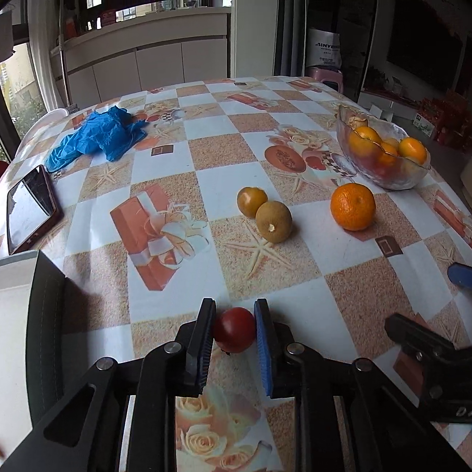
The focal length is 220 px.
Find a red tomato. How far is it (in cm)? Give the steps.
Location: (233, 328)
Endpoints: (216, 342), (254, 317)
Size in pixels = sqrt((254 - 216)**2 + (342 - 317)**2) = 45 px
True size ~ 2.3 cm
Distance from the camera = focal length * true size / size in pixels = 220 * 2.3 / 45 = 11.2 cm
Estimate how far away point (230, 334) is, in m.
0.103
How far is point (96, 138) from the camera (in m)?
0.202
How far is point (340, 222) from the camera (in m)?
0.155
